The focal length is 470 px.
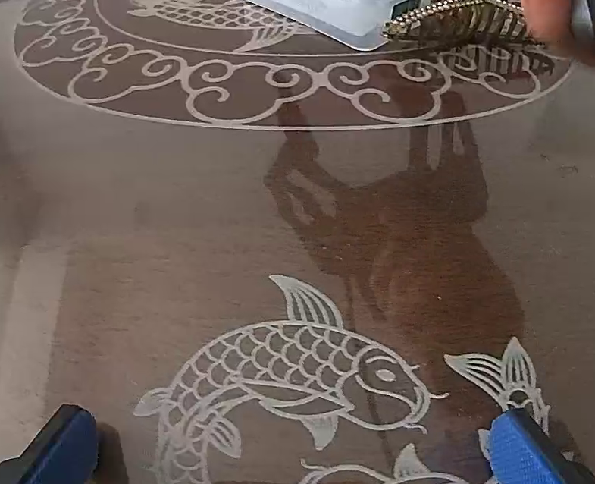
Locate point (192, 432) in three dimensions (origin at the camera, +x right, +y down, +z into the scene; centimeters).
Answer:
(-2.7, 4.8, 11.0)

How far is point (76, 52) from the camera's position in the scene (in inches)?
8.17

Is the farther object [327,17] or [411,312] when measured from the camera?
[327,17]

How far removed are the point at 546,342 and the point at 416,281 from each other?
0.045 m

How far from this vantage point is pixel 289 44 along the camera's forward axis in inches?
8.05

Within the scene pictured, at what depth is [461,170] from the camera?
0.529 ft

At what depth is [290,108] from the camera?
17.8 cm

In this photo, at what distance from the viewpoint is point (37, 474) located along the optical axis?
2.97 inches

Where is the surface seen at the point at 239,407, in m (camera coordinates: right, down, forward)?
(-0.015, 0.042, 0.114)

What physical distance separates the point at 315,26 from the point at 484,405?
182 mm

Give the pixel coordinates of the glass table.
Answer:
(303, 222)

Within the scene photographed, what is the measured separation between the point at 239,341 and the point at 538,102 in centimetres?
16.9

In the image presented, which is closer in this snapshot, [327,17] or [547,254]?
[547,254]

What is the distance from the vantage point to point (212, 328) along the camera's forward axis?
0.126 metres

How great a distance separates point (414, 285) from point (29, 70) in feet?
0.693

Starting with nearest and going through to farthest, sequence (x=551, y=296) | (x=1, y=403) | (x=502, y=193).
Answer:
(x=1, y=403) → (x=551, y=296) → (x=502, y=193)

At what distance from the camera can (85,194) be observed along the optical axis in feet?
0.503

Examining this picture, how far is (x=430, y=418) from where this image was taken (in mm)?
112
